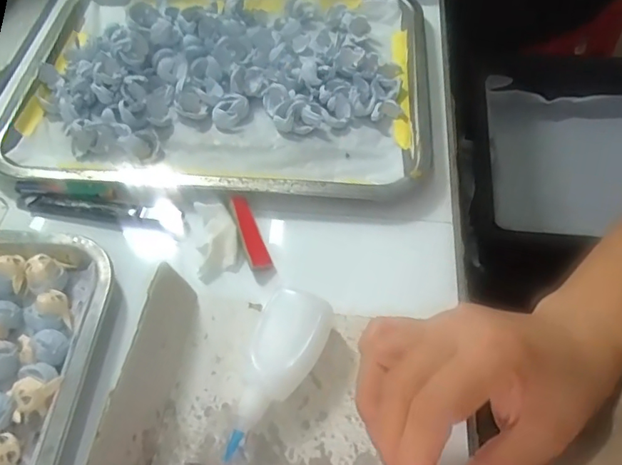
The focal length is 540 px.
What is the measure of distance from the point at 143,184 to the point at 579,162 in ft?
2.218

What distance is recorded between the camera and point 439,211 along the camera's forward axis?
0.400 metres

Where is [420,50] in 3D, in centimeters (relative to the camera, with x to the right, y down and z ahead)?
(9.8, -16.3, 48.3)

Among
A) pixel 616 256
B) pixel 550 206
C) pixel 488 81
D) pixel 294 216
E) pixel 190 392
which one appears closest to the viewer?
pixel 616 256

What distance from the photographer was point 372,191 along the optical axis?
1.298 ft

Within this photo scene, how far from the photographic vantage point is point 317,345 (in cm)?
31.8

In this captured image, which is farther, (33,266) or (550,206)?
(550,206)

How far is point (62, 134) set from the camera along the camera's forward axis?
431 mm

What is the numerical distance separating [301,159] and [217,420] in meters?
0.209

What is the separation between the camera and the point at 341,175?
423 millimetres

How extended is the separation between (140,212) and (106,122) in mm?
93

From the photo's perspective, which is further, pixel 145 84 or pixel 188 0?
pixel 188 0

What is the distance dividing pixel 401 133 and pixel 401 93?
1.78 inches

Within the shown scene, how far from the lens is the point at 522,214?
32.88 inches

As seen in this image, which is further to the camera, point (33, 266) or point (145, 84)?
point (145, 84)

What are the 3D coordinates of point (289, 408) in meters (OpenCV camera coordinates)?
(-0.013, 0.105, 0.319)

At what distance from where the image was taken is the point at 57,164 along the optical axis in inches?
16.58

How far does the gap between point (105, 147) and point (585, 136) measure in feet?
2.262

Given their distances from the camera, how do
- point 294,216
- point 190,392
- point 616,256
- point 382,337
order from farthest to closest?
point 294,216 → point 190,392 → point 616,256 → point 382,337

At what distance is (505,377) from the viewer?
0.223 meters

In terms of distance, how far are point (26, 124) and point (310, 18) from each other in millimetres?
276

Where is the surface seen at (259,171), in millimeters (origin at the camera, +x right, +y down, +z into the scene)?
(-40, -48, 416)

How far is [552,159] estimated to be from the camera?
0.814m
